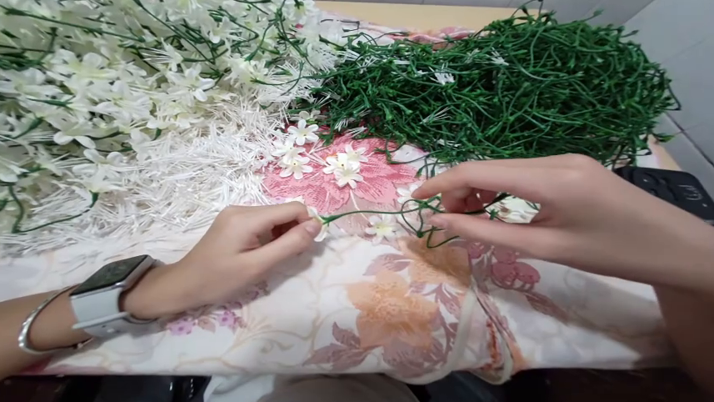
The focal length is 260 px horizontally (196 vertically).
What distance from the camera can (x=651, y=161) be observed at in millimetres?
331

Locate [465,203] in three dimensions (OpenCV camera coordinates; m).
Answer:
(0.068, 0.002, 0.183)

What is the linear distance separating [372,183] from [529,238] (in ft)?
0.46

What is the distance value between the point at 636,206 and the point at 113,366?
311 millimetres

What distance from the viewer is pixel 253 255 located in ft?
0.47

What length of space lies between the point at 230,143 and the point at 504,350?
299 millimetres

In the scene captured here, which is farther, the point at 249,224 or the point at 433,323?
the point at 433,323

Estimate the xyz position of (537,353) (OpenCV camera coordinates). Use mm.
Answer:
(125, 142, 219)

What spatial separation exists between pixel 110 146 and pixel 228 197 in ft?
0.34

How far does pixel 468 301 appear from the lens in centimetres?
22.1

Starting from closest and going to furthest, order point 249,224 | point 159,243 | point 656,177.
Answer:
point 249,224 < point 159,243 < point 656,177

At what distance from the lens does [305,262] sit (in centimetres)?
21.0

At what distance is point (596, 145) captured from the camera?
270mm

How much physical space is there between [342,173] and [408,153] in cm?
8.1

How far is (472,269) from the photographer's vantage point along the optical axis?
232 mm

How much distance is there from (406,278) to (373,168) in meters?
0.13

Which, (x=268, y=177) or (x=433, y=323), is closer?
(x=433, y=323)

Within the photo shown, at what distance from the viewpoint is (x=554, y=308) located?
0.24 m

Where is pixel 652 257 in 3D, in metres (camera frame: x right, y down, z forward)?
(0.115, 0.029, 0.126)

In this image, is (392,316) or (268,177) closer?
(392,316)

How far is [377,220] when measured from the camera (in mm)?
227

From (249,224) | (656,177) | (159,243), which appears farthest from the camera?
(656,177)

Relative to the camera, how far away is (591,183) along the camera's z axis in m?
0.12
